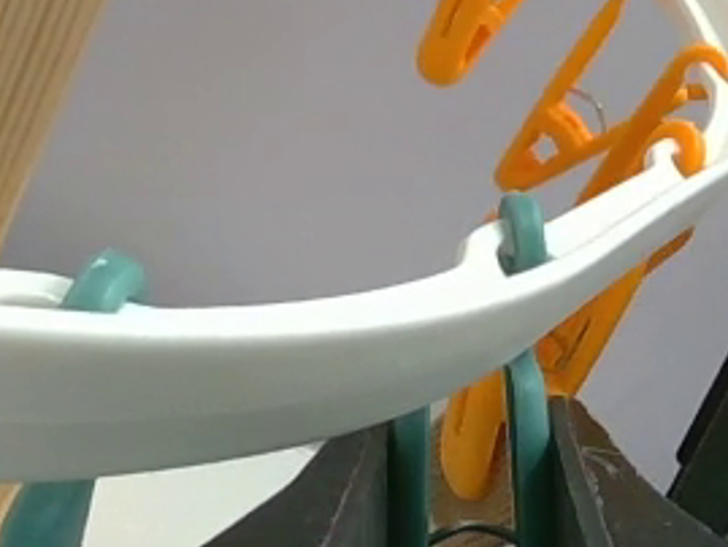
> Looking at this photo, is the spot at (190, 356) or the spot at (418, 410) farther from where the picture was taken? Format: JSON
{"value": "spot at (418, 410)"}
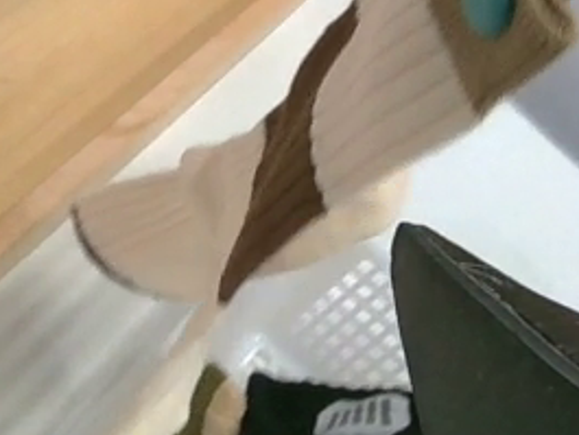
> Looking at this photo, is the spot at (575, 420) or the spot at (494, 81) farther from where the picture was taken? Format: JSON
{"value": "spot at (494, 81)"}
